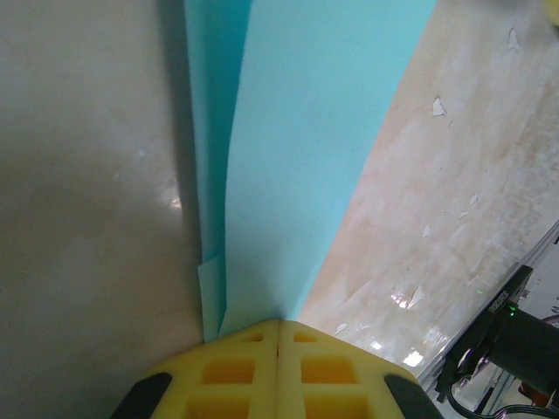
Check whether the surface at (x=274, y=240) lies at a greater depth than the surface at (x=517, y=181). -> no
Along the camera's viewing axis, how much farther is the surface at (x=480, y=209) than the surface at (x=251, y=223)? -> My estimate is 11.9 cm.
Let me know the depth of the surface at (x=433, y=341). -> The depth is 23.4 cm.
Of the two, the surface at (x=549, y=232) and the surface at (x=174, y=338), which one is farther back? -> Farther: the surface at (x=549, y=232)
